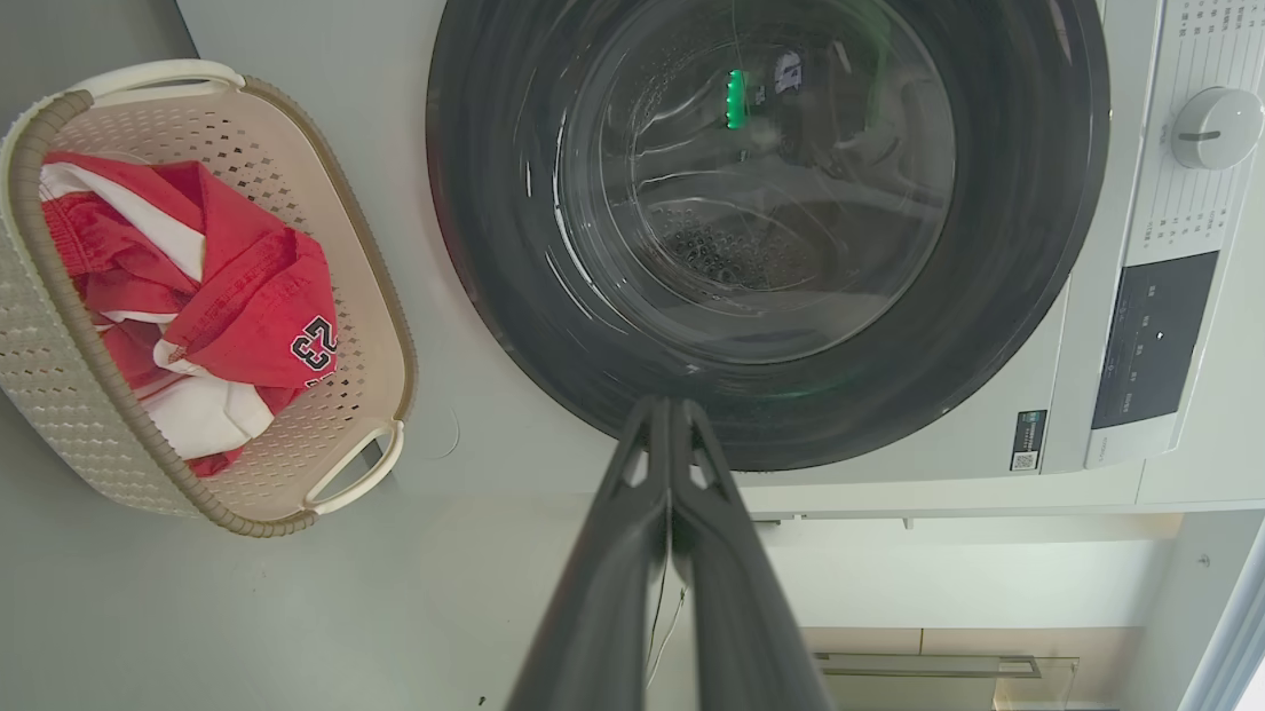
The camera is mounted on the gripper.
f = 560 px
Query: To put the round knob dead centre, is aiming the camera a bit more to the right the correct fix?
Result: Yes.
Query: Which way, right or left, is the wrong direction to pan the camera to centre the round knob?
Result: Left.
